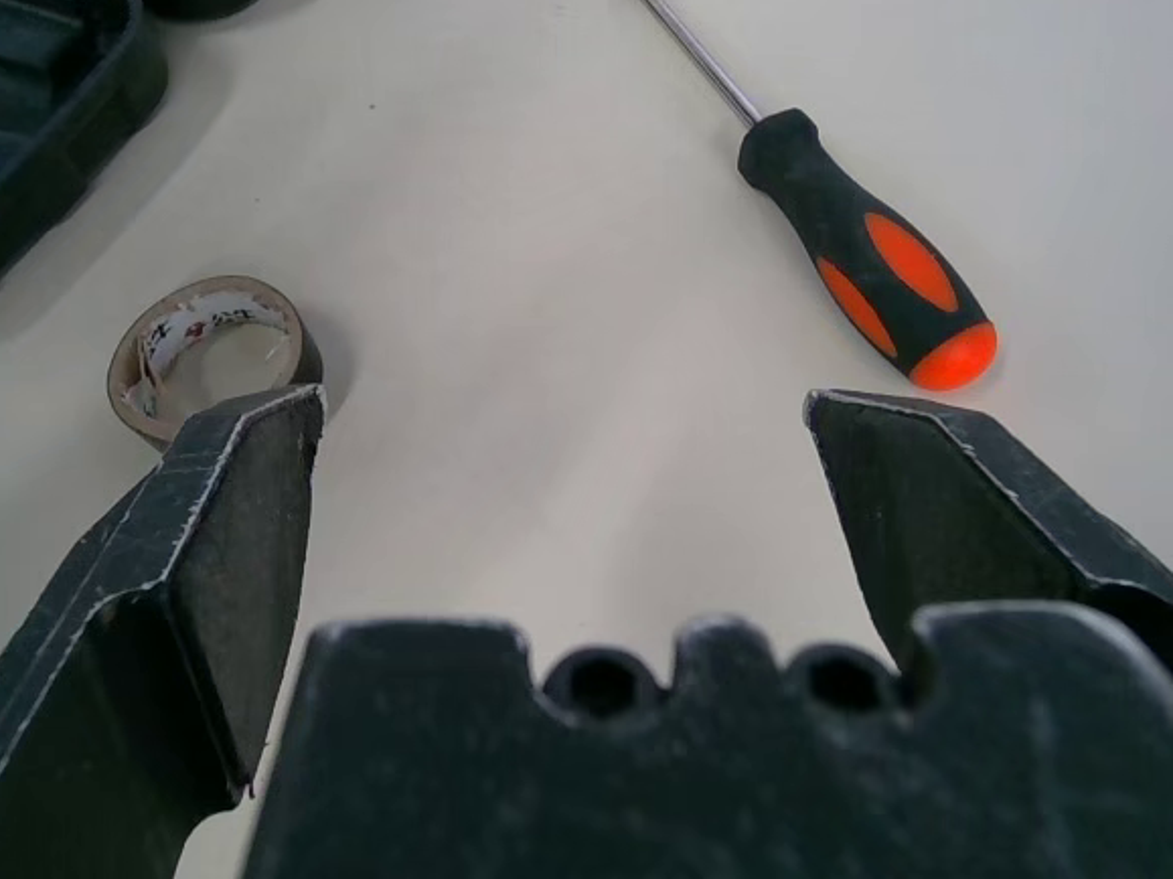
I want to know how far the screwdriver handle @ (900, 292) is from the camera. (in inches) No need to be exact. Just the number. 8
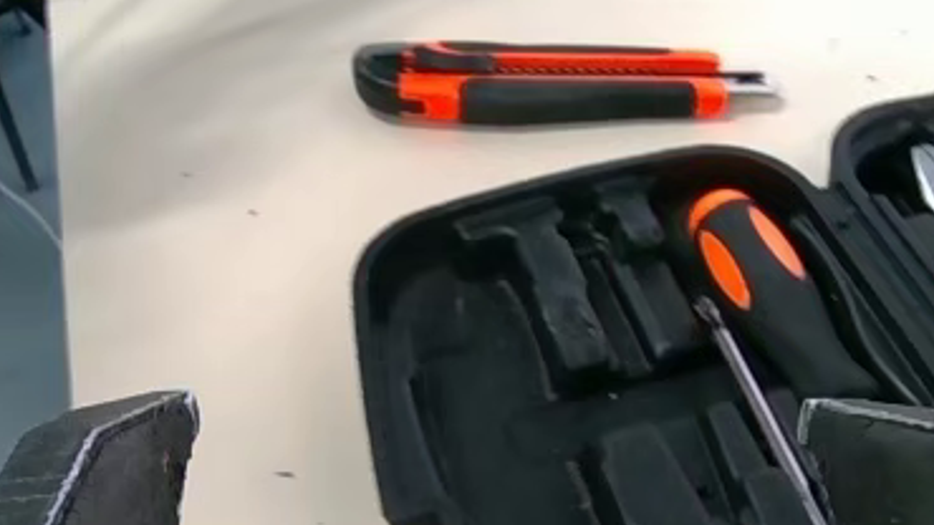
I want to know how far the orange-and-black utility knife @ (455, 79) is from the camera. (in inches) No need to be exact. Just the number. 14
